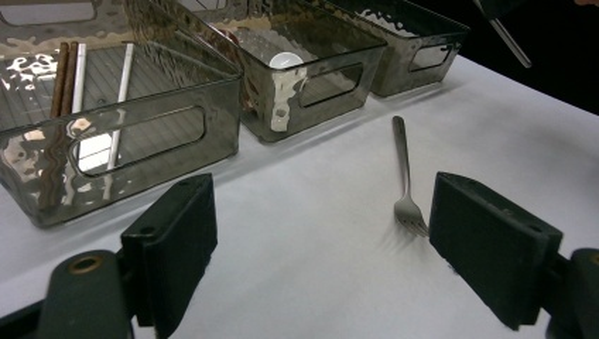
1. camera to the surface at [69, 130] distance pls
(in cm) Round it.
16 cm.
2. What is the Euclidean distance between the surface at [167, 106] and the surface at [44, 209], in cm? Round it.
9 cm.
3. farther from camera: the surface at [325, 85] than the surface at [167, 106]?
Yes.
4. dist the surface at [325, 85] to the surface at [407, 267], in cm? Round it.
18 cm.
